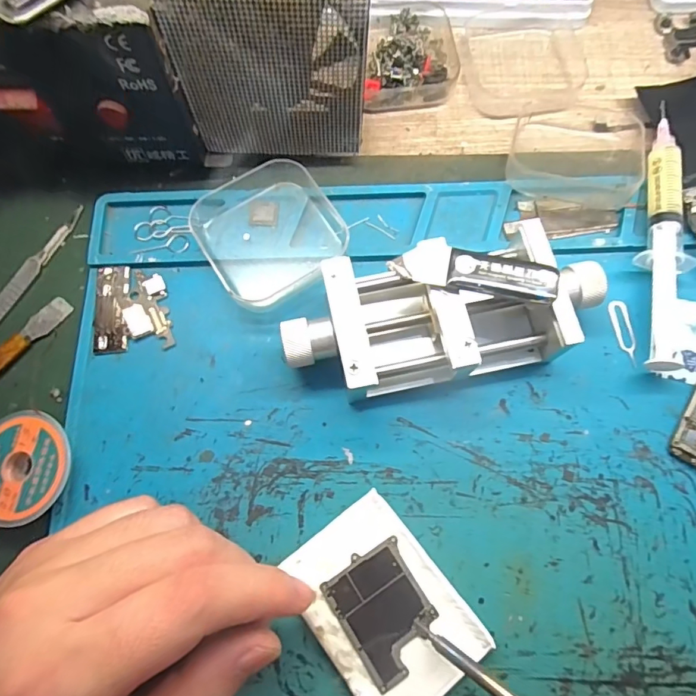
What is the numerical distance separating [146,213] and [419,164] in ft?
0.478

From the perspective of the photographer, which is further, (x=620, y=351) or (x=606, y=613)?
(x=620, y=351)

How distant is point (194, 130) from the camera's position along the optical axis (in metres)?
0.219

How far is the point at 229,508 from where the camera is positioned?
0.197 m

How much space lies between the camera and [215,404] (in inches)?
8.26

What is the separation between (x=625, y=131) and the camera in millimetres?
252

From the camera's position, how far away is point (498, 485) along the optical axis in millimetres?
198

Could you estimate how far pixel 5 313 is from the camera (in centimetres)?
22.4

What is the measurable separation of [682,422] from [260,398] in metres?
0.185

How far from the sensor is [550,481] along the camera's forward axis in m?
0.198

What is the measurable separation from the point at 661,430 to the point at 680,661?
0.088 m

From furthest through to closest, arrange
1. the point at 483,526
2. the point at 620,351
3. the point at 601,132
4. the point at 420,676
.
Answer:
the point at 601,132
the point at 620,351
the point at 483,526
the point at 420,676

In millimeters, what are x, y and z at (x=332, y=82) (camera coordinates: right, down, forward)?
(-7, -119, 208)

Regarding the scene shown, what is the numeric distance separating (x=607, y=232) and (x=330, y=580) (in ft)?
0.681

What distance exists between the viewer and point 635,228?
22.8 centimetres

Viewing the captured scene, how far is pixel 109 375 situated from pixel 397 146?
0.189 meters

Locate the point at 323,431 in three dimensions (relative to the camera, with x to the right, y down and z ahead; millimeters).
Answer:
(-11, 37, 206)

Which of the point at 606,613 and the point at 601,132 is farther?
the point at 601,132

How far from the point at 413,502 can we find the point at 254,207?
0.161 meters

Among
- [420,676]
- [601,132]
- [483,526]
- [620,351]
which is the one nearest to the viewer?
[420,676]

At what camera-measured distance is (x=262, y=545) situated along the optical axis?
0.630ft

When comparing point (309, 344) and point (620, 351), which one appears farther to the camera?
point (620, 351)

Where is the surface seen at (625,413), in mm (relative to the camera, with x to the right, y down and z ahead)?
(124, 29, 207)
